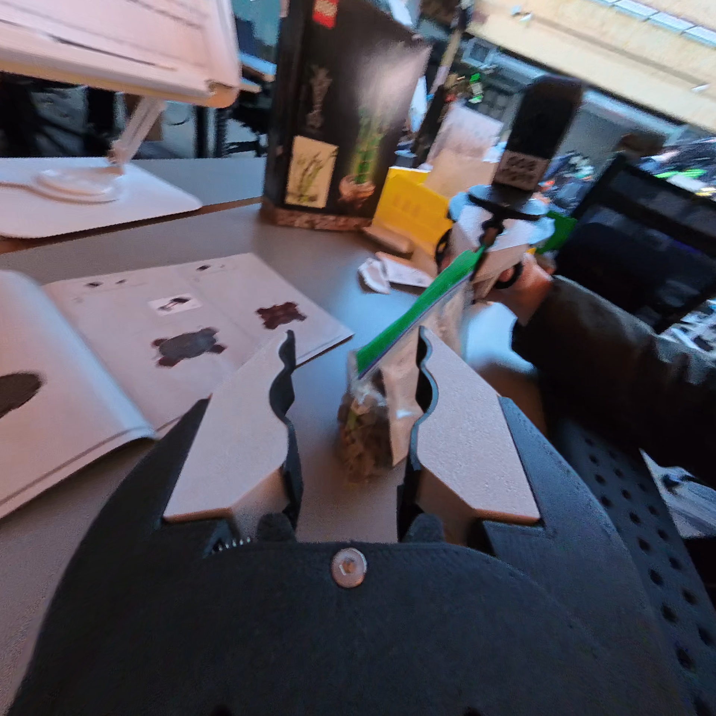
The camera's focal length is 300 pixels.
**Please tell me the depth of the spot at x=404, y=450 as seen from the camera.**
0.183 metres

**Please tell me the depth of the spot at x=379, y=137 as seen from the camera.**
0.456 metres

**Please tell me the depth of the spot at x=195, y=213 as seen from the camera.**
0.412 metres

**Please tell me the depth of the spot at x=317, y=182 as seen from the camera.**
0.450 metres

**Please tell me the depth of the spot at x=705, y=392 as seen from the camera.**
0.287 metres

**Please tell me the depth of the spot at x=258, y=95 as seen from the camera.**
2.032 metres

